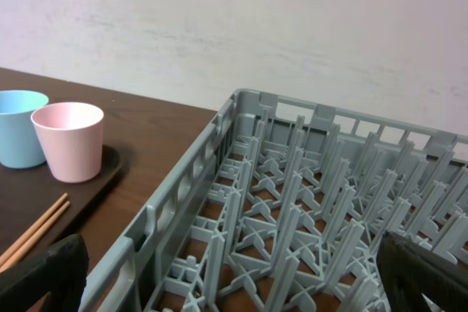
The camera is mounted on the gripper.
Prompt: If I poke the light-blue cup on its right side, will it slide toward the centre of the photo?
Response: No

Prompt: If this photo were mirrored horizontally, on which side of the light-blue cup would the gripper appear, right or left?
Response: Left

